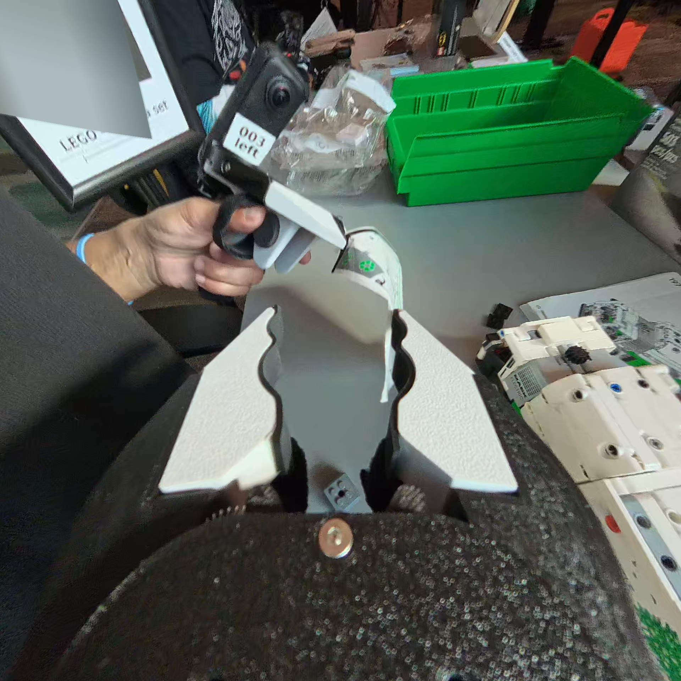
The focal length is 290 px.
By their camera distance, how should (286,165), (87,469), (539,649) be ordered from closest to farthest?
(539,649), (87,469), (286,165)

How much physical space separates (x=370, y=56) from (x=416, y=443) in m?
1.540

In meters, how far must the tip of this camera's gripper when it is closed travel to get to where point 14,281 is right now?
0.186

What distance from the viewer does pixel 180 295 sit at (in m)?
1.438

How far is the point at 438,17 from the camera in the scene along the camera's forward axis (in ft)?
3.232

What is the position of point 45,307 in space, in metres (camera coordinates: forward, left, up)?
(0.175, 0.180, 0.020)

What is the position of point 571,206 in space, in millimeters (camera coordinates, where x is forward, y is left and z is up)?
(409, -331, 191)

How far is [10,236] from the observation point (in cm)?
16.6

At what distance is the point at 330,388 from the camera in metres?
0.290

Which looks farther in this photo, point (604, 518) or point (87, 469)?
point (87, 469)

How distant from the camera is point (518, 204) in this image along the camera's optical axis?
42.3 centimetres

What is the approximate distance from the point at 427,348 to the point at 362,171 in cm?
46.6

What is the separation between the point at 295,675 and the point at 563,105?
70.6cm

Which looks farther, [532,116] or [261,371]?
[532,116]

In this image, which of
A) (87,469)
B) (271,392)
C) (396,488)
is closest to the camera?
(271,392)

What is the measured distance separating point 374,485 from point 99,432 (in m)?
0.205

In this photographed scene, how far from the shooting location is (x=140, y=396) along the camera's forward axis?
229mm

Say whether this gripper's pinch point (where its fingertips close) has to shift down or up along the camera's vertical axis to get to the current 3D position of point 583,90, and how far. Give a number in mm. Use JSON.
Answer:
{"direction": "up", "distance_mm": 359}

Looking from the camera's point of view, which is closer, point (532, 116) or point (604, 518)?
point (604, 518)

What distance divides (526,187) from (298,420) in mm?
457

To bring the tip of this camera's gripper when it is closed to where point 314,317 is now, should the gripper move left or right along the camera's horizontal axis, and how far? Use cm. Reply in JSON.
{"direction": "left", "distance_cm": 3.1}

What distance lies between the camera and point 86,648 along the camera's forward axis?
0.127 feet

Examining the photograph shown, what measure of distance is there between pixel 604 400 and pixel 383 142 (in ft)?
1.716

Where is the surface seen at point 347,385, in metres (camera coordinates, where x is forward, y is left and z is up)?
(0.290, -0.007, -0.046)

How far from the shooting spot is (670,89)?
85.61 inches

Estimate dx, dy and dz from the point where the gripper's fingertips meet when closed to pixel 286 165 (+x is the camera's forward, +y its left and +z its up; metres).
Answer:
(0.326, 0.090, 0.277)

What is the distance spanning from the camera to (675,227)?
1.093ft
